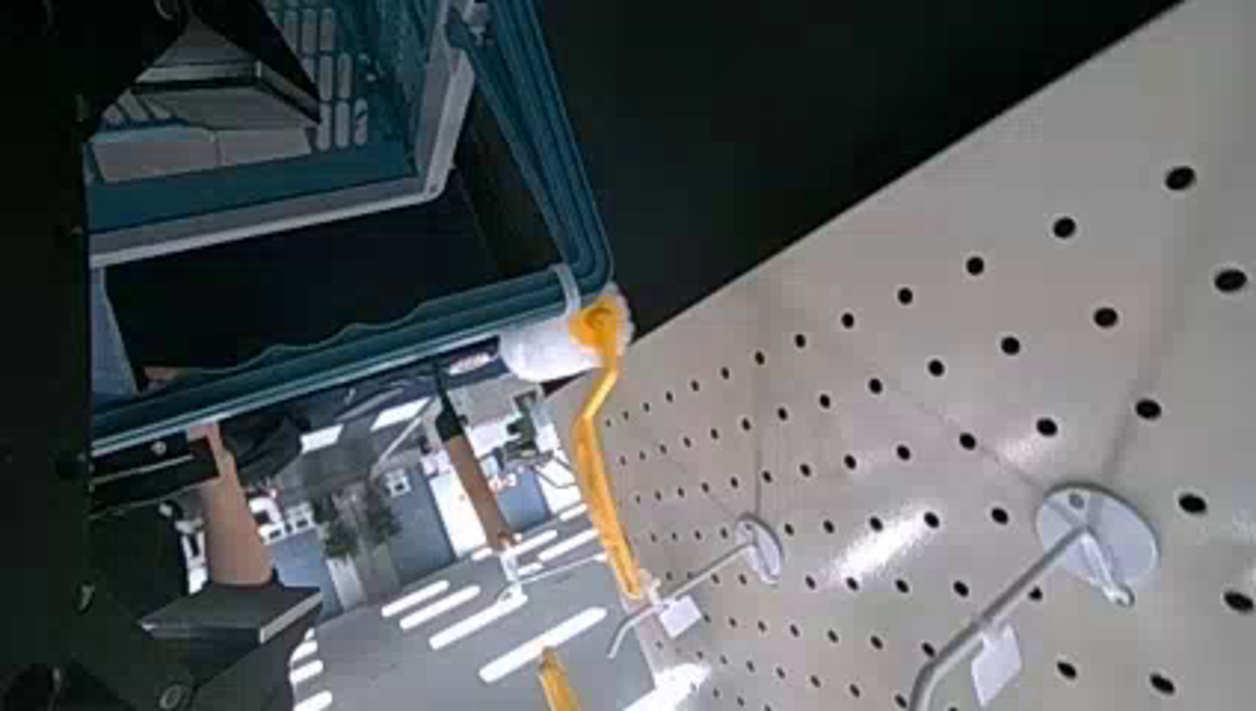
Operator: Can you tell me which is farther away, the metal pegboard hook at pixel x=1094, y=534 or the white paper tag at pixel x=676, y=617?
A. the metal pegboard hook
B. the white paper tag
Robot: B
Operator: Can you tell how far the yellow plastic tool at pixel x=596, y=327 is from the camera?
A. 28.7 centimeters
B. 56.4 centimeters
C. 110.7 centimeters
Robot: A
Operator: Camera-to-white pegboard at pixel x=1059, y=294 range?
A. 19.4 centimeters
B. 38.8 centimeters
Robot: A
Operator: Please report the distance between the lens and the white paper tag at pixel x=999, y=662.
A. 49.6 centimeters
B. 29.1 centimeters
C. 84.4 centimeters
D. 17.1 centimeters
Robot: D
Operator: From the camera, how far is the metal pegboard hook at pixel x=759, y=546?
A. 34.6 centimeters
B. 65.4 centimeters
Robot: A
